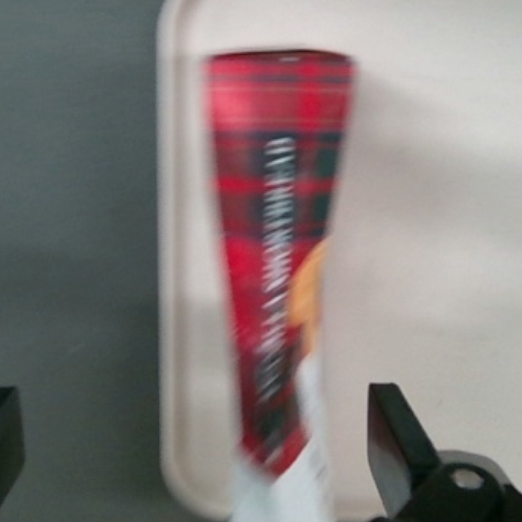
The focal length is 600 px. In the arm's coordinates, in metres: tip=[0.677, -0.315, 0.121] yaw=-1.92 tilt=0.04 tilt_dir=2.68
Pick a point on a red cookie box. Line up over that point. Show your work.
Red cookie box: pixel (279, 270)
Where the gripper would land: (206, 266)
Gap right in the image ≈ 0.025 m
Gap up in the image ≈ 0.030 m
Image right, in the arm's axes = (cos(yaw), sin(yaw)) = (cos(-1.92), sin(-1.92)) = (-0.342, -0.940)
Image up, in the arm's axes = (-sin(yaw), cos(yaw)) = (0.940, -0.342)
Move = gap right × image right + gap up × image up = 0.025 × (-0.342, -0.940) + 0.030 × (0.940, -0.342) = (0.020, -0.034) m
New position = tip + move = (0.677, -0.315) + (0.020, -0.034) = (0.697, -0.349) m
Distance to move = √(0.020² + (-0.034)²) = 0.039 m
Lined up before moving (within 0.02 m)? 0.039 ≥ 0.02, so no
